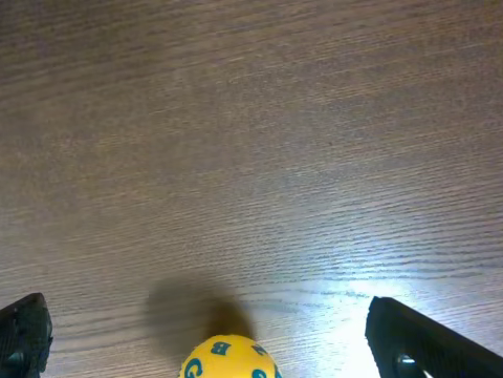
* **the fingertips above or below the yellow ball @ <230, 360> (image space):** above
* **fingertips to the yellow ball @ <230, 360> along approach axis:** 6.2 centimeters
